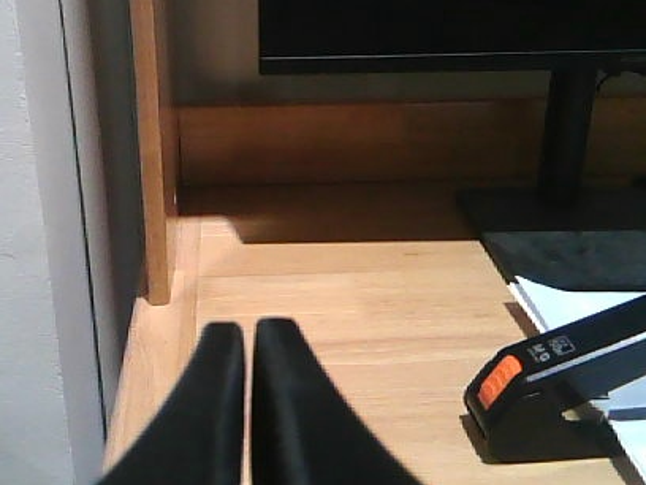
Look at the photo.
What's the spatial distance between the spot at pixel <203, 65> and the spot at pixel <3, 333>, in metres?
About 0.309 metres.

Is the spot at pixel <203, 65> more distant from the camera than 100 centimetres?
No.

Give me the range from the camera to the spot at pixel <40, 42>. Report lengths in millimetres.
About 436 millimetres.

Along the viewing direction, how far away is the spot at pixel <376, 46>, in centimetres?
About 54.5 centimetres.

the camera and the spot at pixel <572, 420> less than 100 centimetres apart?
Yes.

